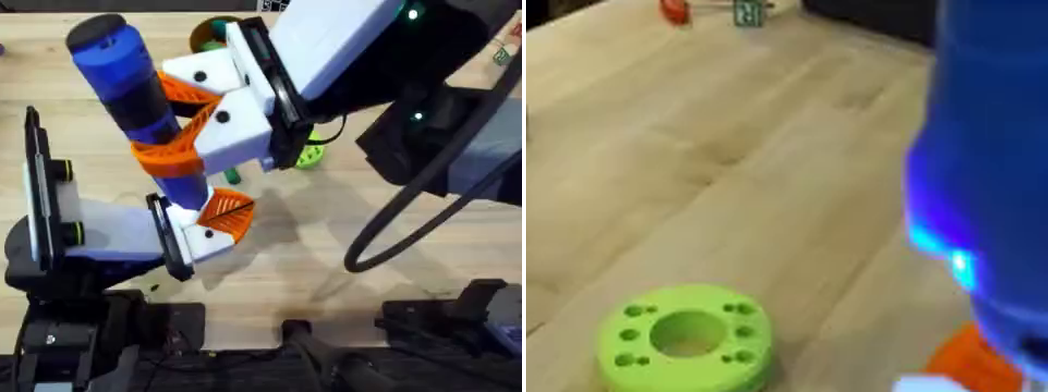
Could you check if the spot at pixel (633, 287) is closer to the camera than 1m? yes
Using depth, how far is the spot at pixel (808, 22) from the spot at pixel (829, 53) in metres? 0.093m
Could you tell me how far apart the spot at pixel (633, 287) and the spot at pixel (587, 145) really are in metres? 0.190m
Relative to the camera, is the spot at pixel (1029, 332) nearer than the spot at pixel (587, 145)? yes
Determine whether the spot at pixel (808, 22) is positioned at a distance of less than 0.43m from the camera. no
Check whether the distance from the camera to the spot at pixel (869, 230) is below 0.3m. no
